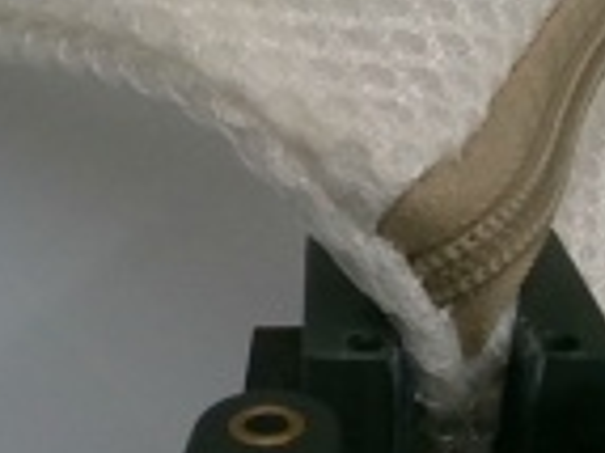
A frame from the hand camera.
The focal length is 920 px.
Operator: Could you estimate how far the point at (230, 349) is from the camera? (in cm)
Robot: Looks like 13.9 centimetres.
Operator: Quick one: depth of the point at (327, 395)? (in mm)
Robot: Somewhere near 77 millimetres.
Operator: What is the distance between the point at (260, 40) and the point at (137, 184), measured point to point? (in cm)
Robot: About 7.0 centimetres apart.
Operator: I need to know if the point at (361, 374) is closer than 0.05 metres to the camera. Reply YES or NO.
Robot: NO
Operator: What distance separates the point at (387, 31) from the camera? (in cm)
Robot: 8.6 centimetres.
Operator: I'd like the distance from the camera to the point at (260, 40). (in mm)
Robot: Looks like 84 millimetres.
